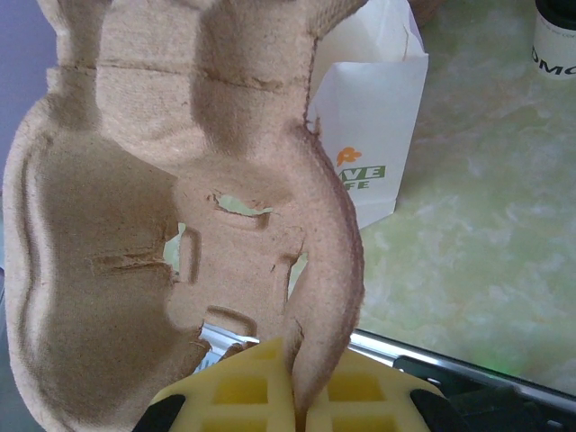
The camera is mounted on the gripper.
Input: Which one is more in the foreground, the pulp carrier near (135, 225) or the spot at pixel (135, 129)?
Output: spot at pixel (135, 129)
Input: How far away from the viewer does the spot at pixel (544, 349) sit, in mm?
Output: 350
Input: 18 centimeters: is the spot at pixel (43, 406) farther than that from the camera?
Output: Nope.
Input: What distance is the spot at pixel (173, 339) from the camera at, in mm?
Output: 129
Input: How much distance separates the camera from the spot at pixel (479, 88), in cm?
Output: 42.5
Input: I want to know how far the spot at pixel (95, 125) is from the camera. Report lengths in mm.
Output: 96
